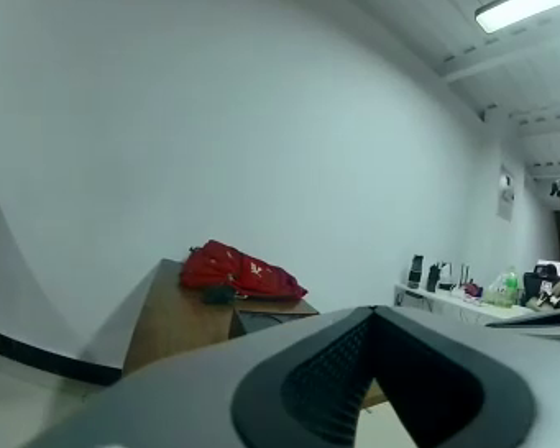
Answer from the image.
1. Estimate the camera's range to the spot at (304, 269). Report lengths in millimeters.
Somewhere near 1449 mm.
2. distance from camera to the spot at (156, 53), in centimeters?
It's roughly 108.4 cm from the lens.
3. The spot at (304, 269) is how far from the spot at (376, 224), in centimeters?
Just about 59.7 cm.
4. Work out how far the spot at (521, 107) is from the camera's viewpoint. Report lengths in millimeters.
I'd estimate 1748 mm.
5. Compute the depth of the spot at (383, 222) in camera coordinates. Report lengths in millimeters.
Looks like 1622 mm.
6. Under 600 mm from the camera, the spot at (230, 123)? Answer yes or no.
no
